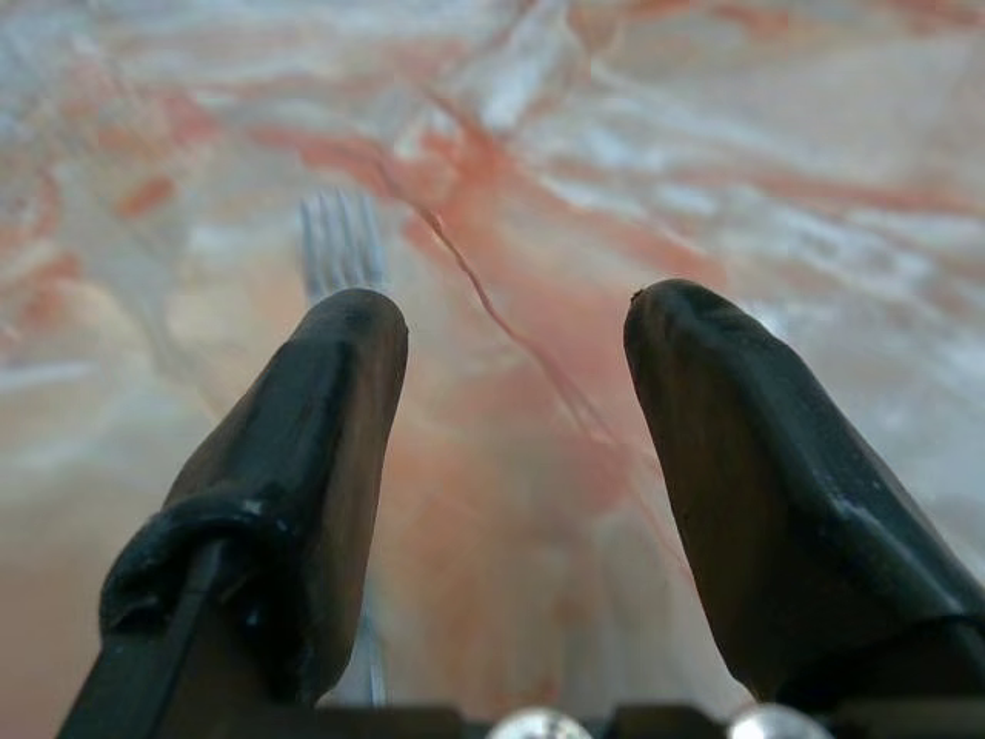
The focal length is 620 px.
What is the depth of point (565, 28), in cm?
29.7
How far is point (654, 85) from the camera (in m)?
0.25
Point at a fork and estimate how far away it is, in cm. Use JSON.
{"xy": [340, 230], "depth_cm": 20.7}
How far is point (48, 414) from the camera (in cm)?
16.5
